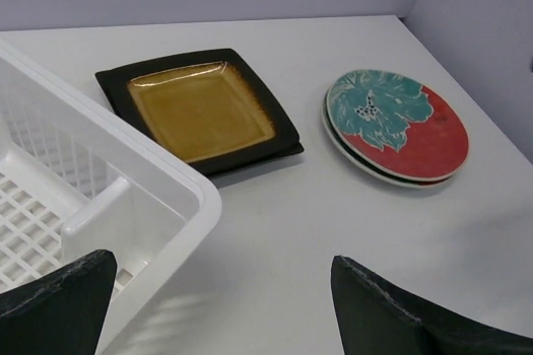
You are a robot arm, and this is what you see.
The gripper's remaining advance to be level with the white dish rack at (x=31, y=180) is 22.2 cm.
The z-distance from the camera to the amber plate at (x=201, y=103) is 52.4 cm.
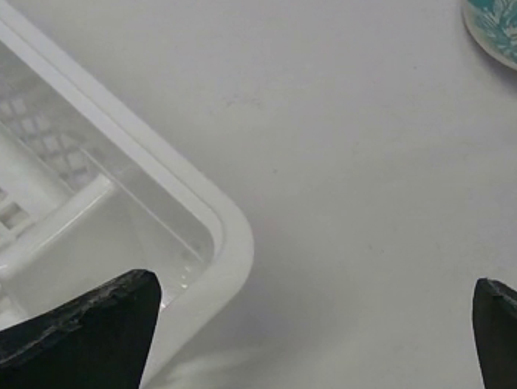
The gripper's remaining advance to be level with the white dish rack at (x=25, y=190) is 17.0 cm.
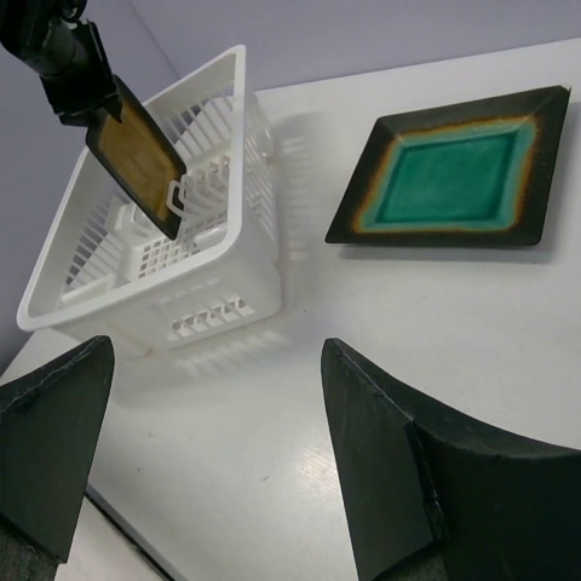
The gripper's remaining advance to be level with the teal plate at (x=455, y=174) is 33.0 cm.
